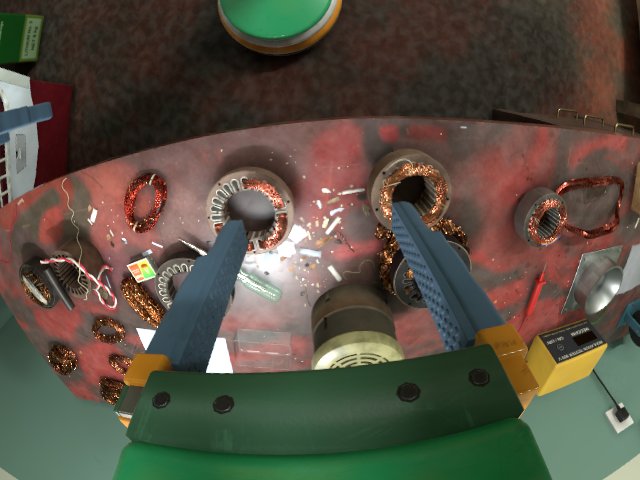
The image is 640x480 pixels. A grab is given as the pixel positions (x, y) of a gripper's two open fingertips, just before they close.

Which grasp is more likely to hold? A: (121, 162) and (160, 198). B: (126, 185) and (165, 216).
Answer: B

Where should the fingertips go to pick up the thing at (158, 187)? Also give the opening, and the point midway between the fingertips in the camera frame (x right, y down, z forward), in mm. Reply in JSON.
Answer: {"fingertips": [[124, 185], [165, 219]], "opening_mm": 90, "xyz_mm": [-279, -60, 435]}

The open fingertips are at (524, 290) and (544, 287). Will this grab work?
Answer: Yes

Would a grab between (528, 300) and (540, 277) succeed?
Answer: No

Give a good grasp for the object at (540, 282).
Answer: [[524, 292], [544, 286]]

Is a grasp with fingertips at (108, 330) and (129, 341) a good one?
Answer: Yes

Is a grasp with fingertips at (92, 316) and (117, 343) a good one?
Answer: Yes

